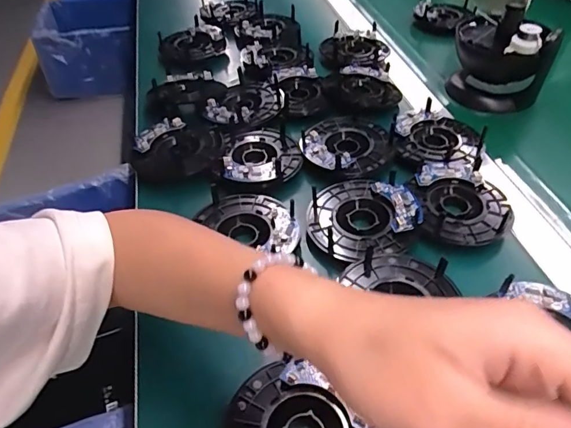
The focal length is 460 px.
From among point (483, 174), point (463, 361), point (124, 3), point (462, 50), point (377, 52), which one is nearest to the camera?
point (463, 361)

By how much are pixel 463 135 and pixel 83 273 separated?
0.428 m

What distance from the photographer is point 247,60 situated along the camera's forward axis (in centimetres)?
64.2

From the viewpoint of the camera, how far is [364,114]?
0.541 metres

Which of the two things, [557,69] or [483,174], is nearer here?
[483,174]

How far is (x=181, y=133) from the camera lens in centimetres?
52.5

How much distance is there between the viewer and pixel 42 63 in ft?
7.000

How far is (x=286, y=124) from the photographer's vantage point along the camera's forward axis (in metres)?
0.534

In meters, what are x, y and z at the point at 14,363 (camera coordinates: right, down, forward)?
(-0.158, 0.087, 0.264)

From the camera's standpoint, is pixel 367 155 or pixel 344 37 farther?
pixel 344 37

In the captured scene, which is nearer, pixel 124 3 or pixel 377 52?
pixel 377 52

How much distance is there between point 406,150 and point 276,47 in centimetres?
29.3

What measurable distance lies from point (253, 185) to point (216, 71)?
0.296 meters

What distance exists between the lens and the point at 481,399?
5.02 inches

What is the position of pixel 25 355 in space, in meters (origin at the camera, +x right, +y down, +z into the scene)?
(-0.152, 0.082, 0.264)

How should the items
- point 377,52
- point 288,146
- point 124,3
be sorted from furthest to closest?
point 124,3, point 377,52, point 288,146

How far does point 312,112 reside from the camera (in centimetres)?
55.5

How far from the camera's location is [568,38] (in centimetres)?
85.4

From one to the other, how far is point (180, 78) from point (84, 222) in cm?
38.2

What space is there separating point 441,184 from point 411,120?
109 mm

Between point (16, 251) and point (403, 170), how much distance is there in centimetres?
35.6

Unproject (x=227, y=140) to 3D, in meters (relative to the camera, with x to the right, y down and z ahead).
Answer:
(-0.065, -0.083, 0.516)

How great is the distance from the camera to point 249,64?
637 millimetres
